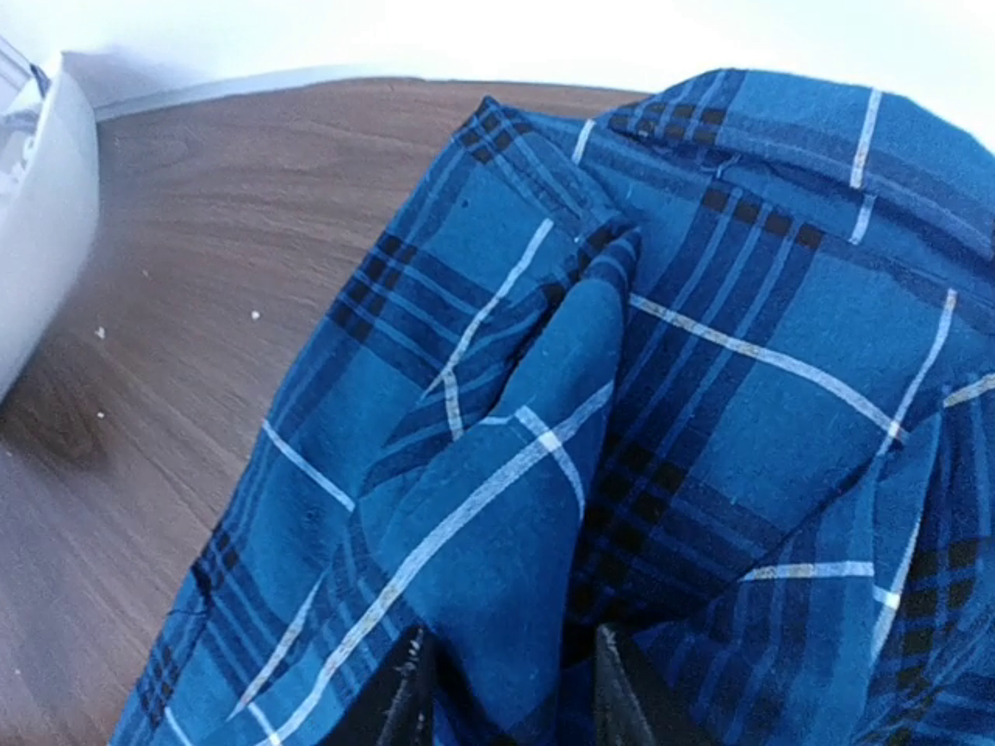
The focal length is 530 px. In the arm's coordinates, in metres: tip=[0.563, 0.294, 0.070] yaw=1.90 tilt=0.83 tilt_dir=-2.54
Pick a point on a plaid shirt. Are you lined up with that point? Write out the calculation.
Plaid shirt: at (650, 373)
Going straight down, the gripper lands at: (513, 652)
Gap right in the picture ≈ 0.029 m
Gap up in the picture ≈ 0.067 m
Picture right, in the arm's axes = (cos(yaw), sin(yaw)) = (cos(1.90), sin(1.90)) = (-0.323, 0.946)
Picture up, in the arm's axes = (-sin(yaw), cos(yaw)) = (-0.946, -0.323)
Move = gap right · picture right + gap up · picture up = 0.029 · (-0.323, 0.946) + 0.067 · (-0.946, -0.323) = (-0.073, 0.006) m
Target = tip + move = (0.563, 0.294) + (-0.073, 0.006) = (0.490, 0.300) m
Length of the move = √((-0.073)² + 0.006²) = 0.073 m
Lined up (within 0.02 m)? 0.073 ≥ 0.02, so no
